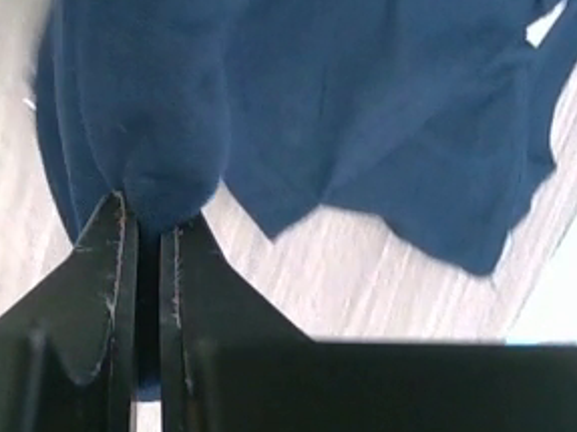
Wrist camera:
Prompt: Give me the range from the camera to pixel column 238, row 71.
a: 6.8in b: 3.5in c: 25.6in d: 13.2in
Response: d

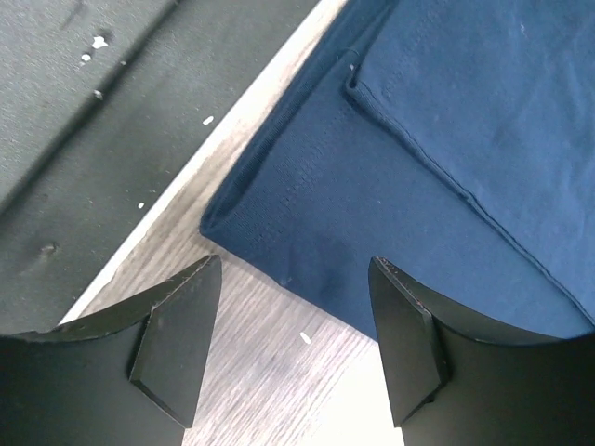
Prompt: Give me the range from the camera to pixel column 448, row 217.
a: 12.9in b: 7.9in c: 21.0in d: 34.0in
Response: b

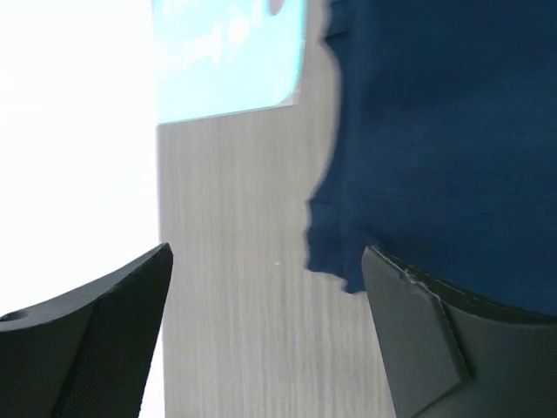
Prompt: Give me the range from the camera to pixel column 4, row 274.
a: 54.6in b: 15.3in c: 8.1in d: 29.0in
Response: b

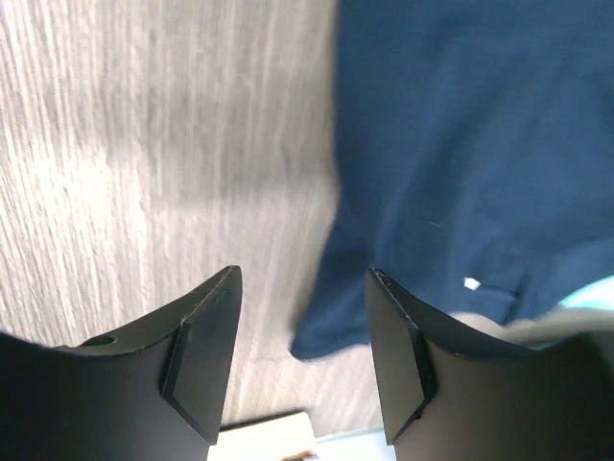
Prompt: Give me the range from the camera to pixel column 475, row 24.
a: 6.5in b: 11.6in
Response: a

